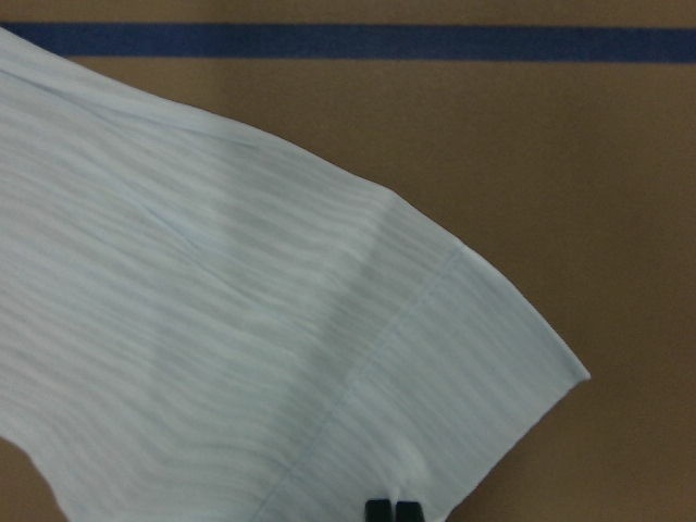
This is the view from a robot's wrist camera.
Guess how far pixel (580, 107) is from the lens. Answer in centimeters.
14.9 cm.
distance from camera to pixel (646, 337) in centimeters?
15.5 cm.
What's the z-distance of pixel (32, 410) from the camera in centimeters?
15.9 cm.
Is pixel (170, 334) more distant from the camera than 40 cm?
No.
